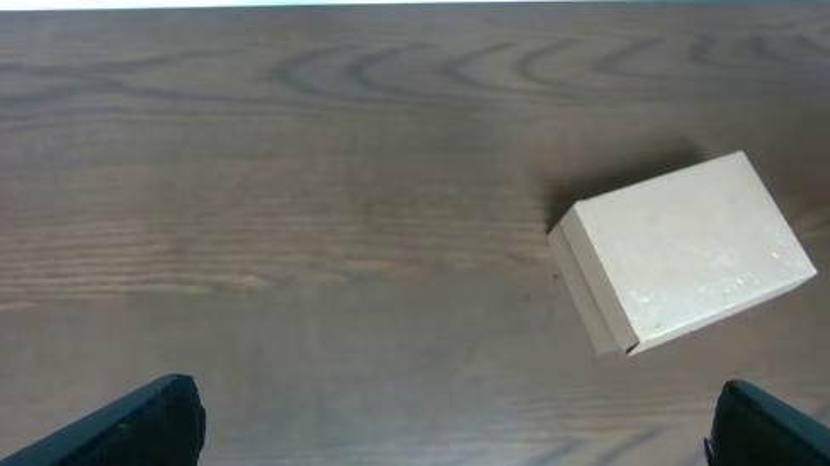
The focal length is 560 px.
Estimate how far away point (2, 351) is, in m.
0.506
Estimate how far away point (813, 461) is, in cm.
6.9
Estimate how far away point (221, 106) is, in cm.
62.9
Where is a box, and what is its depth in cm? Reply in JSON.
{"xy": [677, 250], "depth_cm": 50.9}
